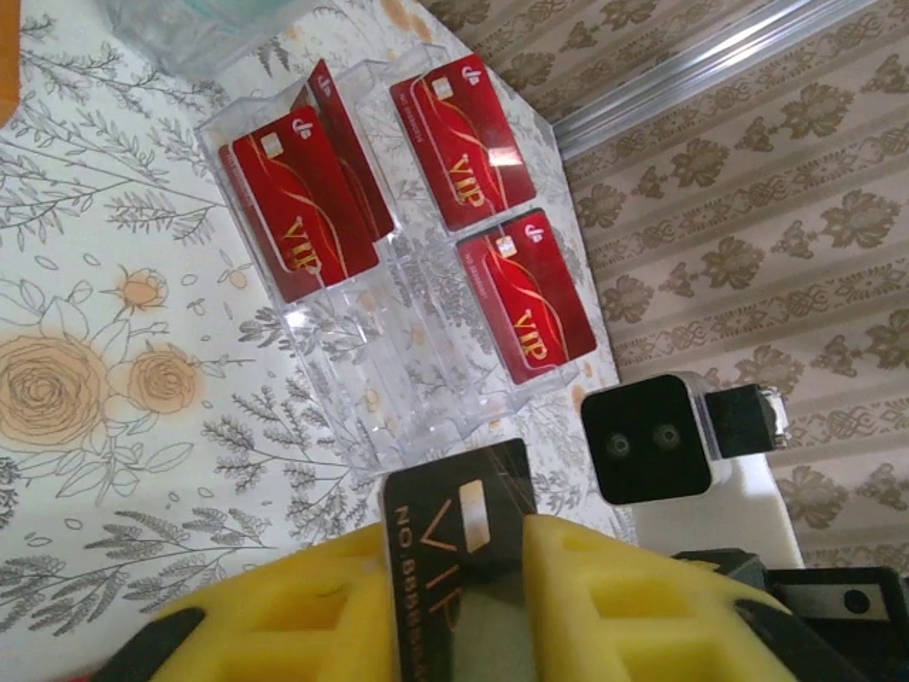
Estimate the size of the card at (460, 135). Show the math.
Physical size ~ 8.5 cm
Opposite edges: (434, 70), (493, 215)
Apparent size = sqrt((493 - 434)**2 + (215 - 70)**2) = 157 px
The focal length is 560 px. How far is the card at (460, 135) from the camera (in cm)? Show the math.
Depth = focal length * physical size / apparent size = 560 * 8.5 / 157 = 30.3 cm
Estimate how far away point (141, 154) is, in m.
0.245
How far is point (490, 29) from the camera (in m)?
0.602
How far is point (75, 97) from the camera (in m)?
0.228
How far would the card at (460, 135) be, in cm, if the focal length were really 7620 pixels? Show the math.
Depth = focal length * physical size / apparent size = 7620 * 8.5 / 157 = 412.5 cm
